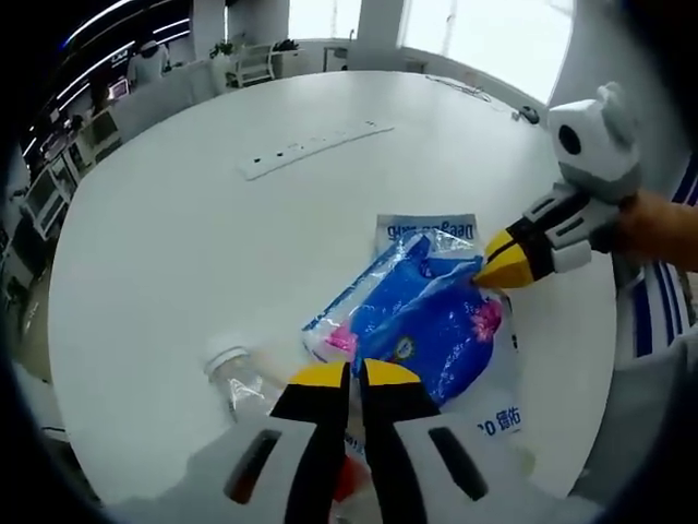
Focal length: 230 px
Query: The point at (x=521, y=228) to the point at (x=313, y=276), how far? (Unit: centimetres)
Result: 17.4 cm
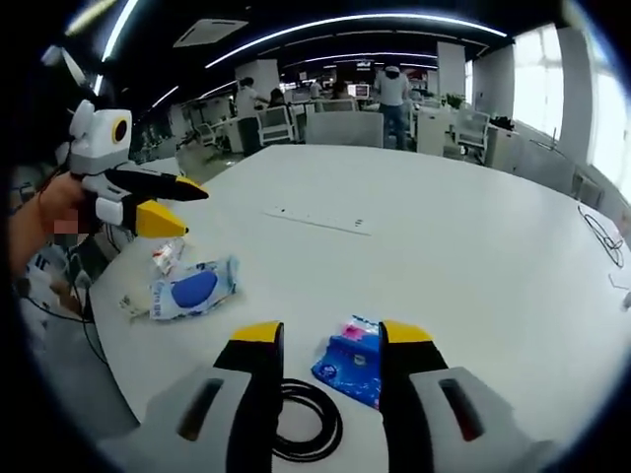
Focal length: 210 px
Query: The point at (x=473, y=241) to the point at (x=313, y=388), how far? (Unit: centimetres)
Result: 40.9 cm
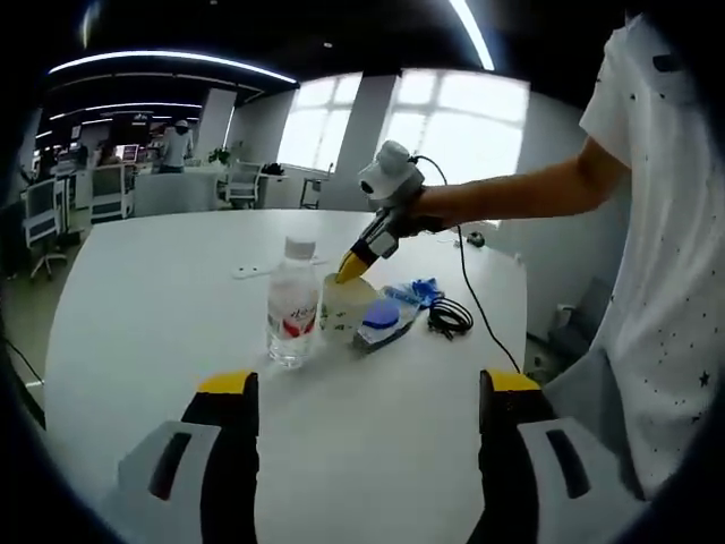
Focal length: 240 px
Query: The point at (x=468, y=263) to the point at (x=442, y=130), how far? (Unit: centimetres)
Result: 203.4 cm
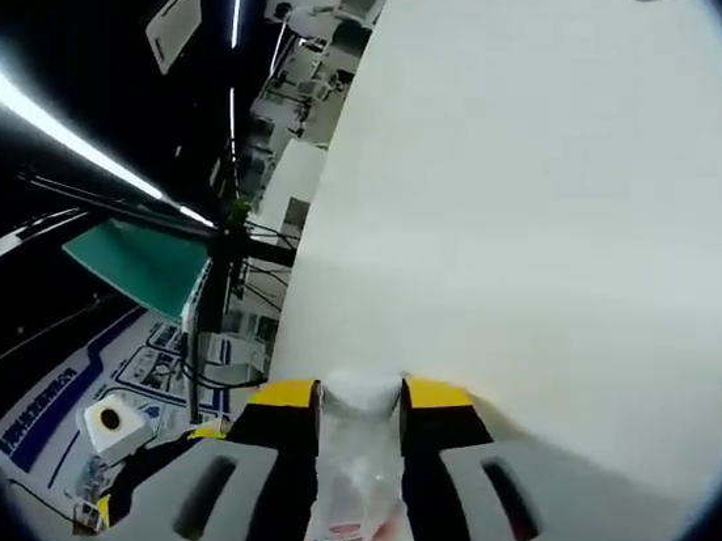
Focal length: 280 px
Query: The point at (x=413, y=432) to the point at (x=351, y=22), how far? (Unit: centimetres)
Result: 337.0 cm
